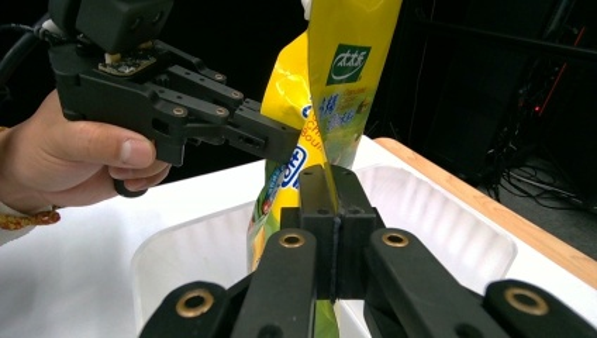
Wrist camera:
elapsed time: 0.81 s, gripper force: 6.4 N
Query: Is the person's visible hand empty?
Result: No, it's holding a black device.
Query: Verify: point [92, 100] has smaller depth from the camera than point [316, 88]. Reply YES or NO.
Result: NO
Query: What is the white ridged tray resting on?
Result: A white tabletop.
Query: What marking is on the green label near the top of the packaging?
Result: The green label has white markings on it, including a logo and characters.
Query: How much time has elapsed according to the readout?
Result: The elapsed time is 0.81 s.
